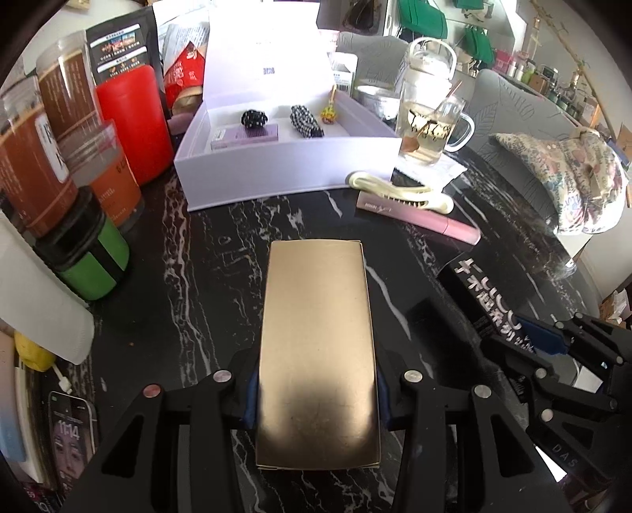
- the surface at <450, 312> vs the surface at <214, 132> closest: the surface at <450, 312>
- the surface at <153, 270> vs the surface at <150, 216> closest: the surface at <153, 270>
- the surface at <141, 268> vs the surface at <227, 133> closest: the surface at <141, 268>
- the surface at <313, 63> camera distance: 31.8 centimetres
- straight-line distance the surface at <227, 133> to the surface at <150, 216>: 15.6 centimetres
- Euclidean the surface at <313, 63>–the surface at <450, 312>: 43.9 centimetres
